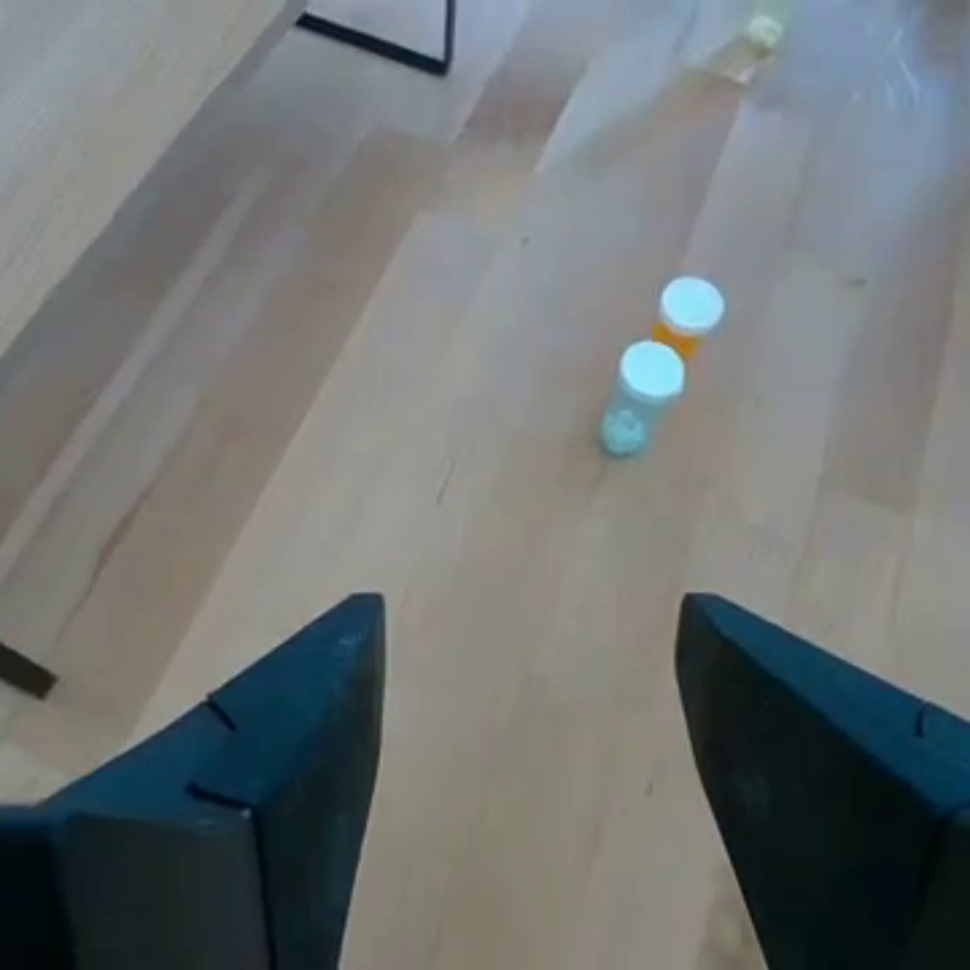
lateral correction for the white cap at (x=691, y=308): Right 10 centimeters
